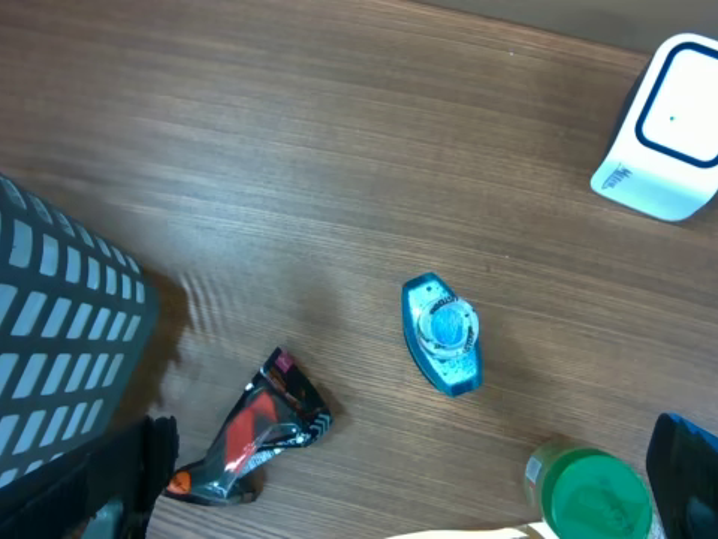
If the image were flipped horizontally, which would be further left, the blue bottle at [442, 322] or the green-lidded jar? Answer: the green-lidded jar
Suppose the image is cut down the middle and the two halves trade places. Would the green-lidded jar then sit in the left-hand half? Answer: yes
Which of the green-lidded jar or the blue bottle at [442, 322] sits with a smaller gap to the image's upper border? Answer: the blue bottle
